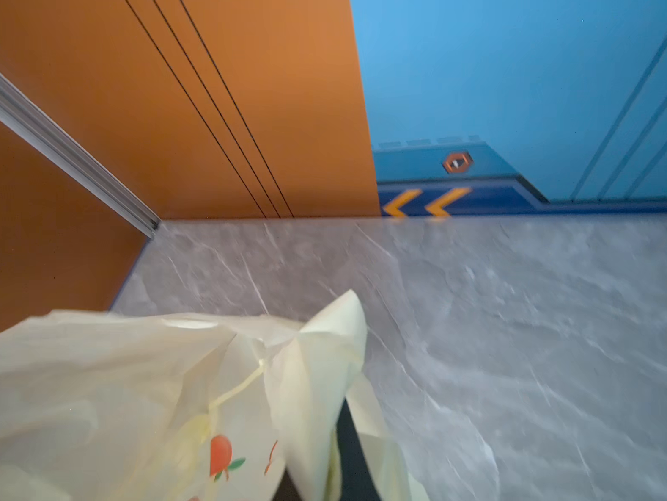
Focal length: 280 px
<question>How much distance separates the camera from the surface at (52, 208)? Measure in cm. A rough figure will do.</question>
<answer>around 56 centimetres</answer>
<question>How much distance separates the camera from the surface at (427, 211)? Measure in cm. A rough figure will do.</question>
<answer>around 57 centimetres</answer>
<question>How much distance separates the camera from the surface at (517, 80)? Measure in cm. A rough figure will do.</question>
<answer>around 35 centimetres</answer>
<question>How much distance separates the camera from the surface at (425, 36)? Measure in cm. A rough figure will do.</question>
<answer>around 33 centimetres</answer>
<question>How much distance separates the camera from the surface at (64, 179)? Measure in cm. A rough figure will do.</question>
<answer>around 58 centimetres</answer>
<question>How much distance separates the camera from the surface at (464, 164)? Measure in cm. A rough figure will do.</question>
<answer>around 47 centimetres</answer>
